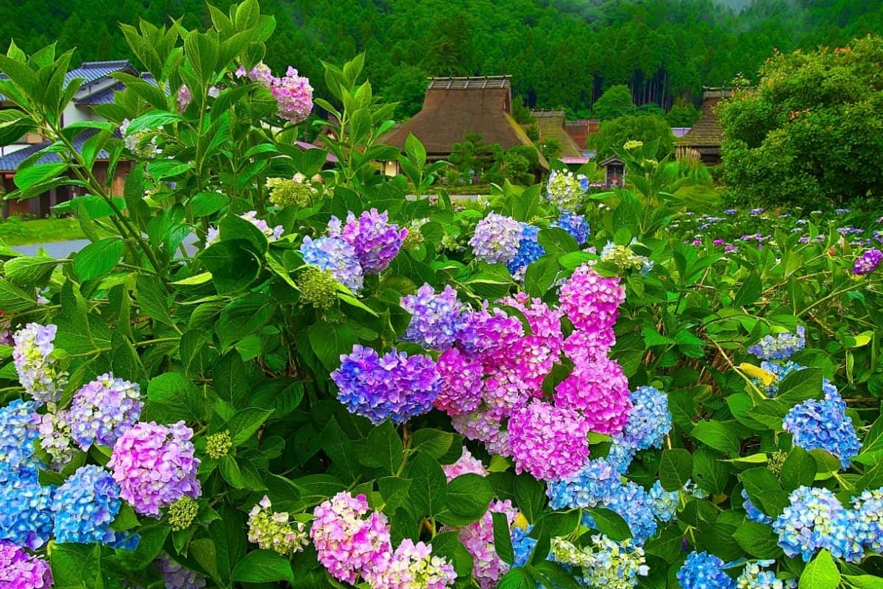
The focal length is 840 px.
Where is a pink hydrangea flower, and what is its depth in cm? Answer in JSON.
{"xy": [155, 466], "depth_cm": 132.7}
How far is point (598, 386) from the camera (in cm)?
169.6
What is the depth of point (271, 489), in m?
1.481
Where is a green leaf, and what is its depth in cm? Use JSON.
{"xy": [263, 568], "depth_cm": 139.9}
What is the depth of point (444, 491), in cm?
146.3
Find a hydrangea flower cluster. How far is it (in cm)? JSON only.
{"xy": [387, 384], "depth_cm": 143.6}
